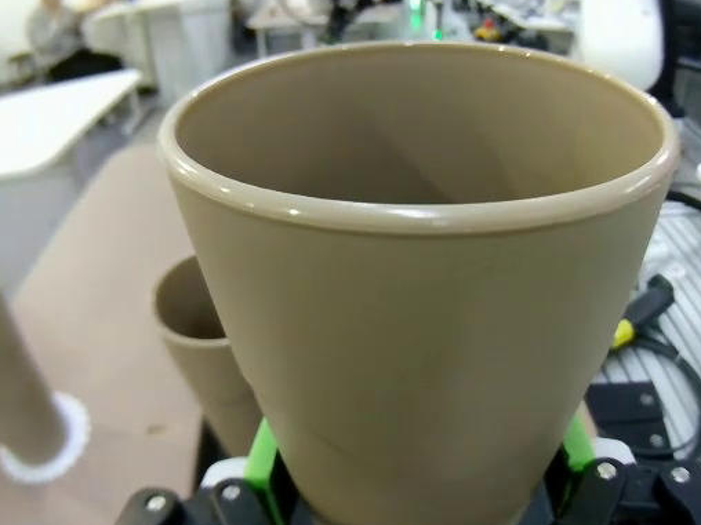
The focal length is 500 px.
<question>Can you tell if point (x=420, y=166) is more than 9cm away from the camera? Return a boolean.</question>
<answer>true</answer>
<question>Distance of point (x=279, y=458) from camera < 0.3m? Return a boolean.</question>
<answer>true</answer>
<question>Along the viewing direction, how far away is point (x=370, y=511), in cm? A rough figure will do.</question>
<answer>roughly 9cm</answer>
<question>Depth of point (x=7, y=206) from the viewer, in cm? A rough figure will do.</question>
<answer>roughly 95cm</answer>
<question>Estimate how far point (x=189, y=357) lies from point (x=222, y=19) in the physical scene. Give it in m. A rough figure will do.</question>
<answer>roughly 4.50m</answer>
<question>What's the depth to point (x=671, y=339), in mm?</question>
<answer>roughly 601mm</answer>
